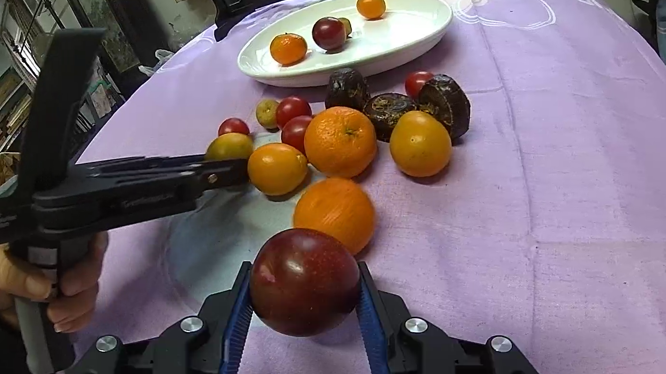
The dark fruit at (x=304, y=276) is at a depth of 0.093 m.
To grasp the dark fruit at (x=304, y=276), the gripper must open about 0.038 m.
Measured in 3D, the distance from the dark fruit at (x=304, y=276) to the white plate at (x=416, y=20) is 0.340 m.
